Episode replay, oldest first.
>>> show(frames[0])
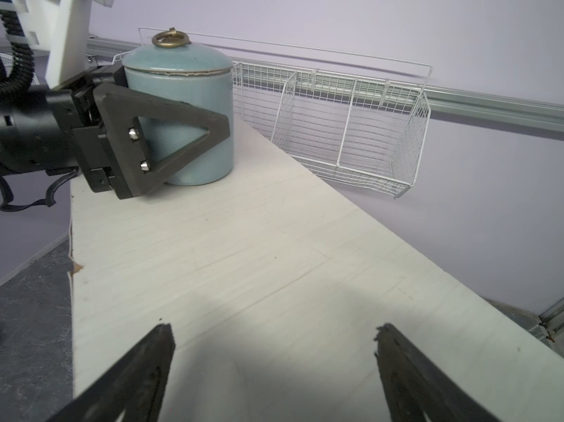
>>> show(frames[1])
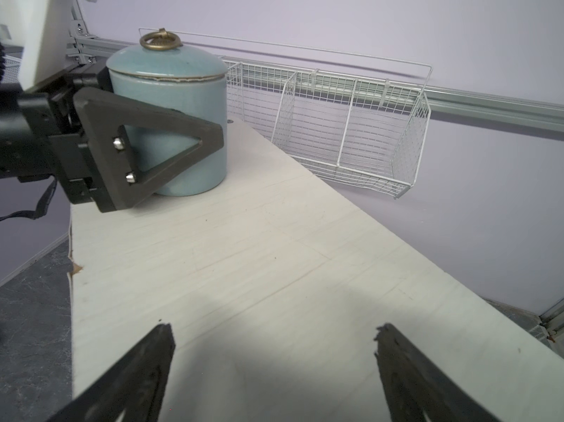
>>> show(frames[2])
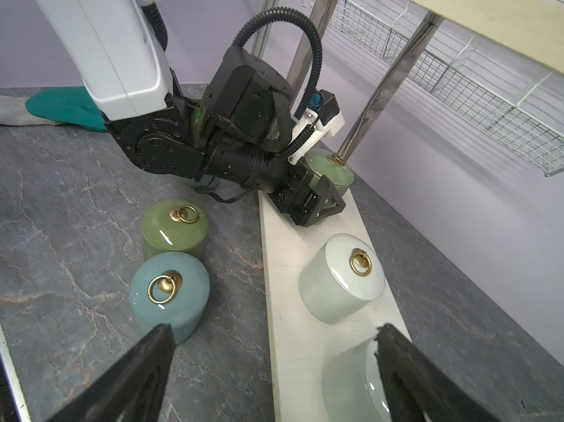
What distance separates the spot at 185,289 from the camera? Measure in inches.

9.2 inches.

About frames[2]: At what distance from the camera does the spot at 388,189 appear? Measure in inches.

25.4 inches.

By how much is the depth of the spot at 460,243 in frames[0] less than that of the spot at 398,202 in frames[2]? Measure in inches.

3.6 inches.

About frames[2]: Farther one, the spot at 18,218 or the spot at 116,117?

The spot at 18,218.

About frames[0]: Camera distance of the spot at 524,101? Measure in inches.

14.9 inches.

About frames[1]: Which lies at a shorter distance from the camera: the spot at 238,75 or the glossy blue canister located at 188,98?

The glossy blue canister located at 188,98.

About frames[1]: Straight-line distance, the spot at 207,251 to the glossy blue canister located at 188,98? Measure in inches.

3.7 inches.

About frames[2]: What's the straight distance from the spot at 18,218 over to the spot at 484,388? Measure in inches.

28.9 inches.

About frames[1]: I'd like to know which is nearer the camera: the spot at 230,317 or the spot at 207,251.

The spot at 230,317.

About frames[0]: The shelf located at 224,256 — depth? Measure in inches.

5.9 inches.

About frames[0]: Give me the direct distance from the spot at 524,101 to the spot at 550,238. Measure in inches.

11.0 inches.

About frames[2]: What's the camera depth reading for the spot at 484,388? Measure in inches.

16.5 inches.

